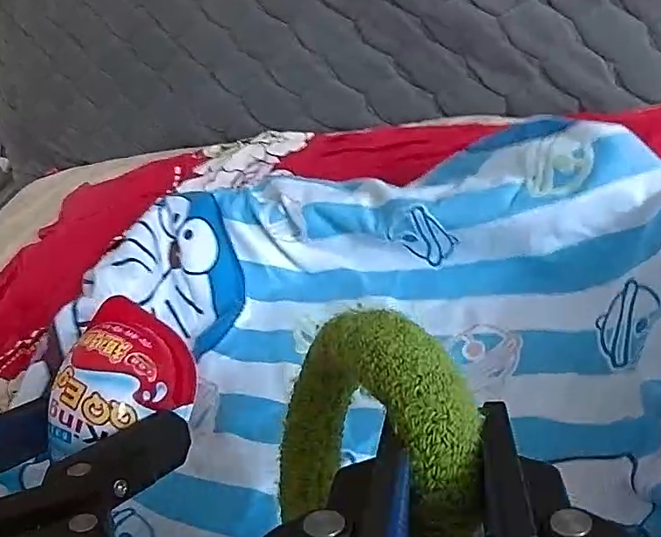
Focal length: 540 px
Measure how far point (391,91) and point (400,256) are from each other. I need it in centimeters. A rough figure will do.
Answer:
26
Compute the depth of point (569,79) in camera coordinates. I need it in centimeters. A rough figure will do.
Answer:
41
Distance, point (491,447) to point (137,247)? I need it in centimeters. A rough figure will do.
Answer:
27
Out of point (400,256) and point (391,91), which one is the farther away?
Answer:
point (391,91)
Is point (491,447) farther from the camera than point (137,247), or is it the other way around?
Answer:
point (137,247)
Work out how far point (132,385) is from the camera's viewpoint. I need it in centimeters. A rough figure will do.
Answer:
16
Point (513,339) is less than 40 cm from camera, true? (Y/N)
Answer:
Y
